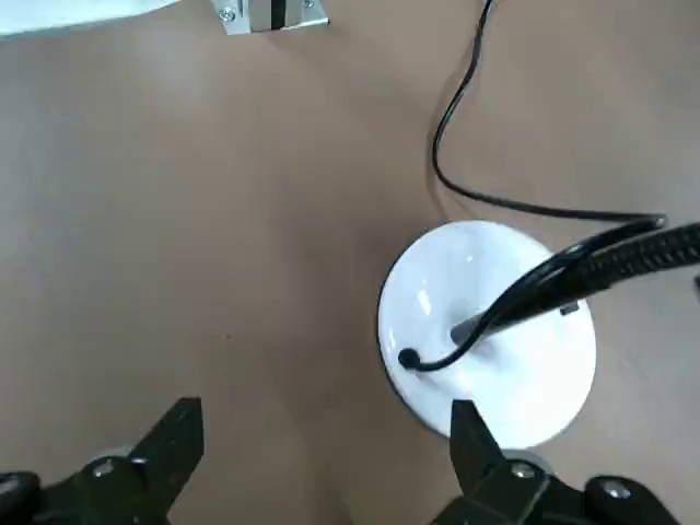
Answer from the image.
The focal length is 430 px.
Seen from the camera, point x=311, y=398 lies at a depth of 0.23 m.
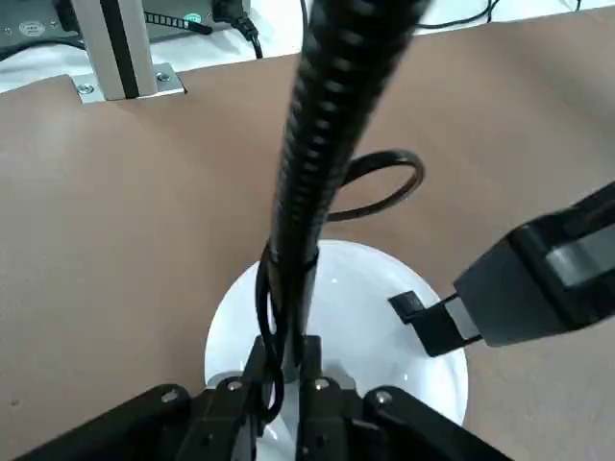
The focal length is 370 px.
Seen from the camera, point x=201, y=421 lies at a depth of 0.09 m.
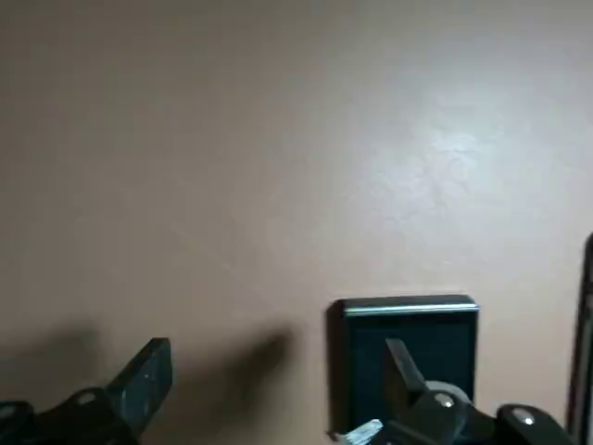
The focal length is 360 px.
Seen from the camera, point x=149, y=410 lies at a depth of 0.12 m.
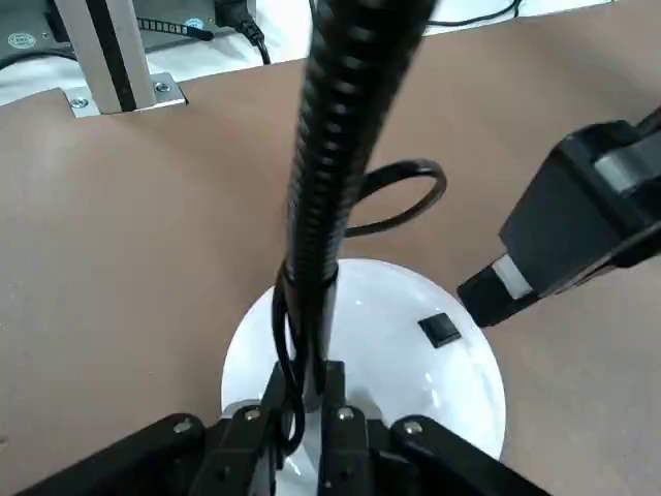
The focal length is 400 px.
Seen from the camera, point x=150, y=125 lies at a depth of 0.30 m.
